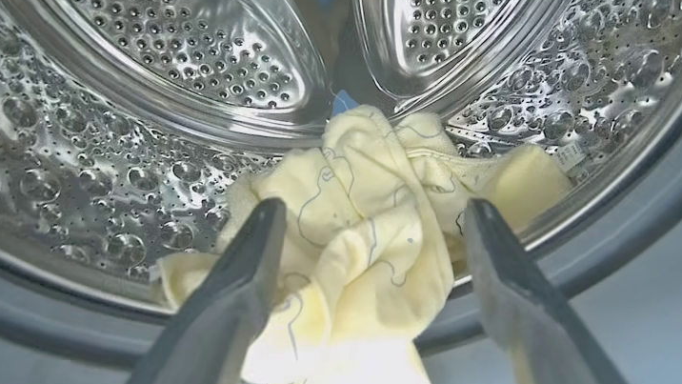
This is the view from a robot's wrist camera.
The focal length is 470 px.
### How far off is point (x=112, y=306) from point (x=423, y=11), in cm?
Approximately 31.8 cm.

### Point (x=668, y=331) — depth, in cm?
Approximately 14.6 cm.

### Please estimate how far point (x=641, y=241) lies from point (x=125, y=318). Measure in cm.
Approximately 23.0 cm.

### Let me know the depth of point (x=112, y=306). Measure in cm.
Approximately 24.4 cm.

### Is point (x=671, y=320) nearer to the camera than point (x=125, y=318), or the other way round?
Point (x=671, y=320).

### depth of point (x=641, y=241)
Measure in cm.
Approximately 15.9 cm.

### Looking at this photo, what's the depth of point (x=423, y=11), in cm?
Approximately 39.3 cm.

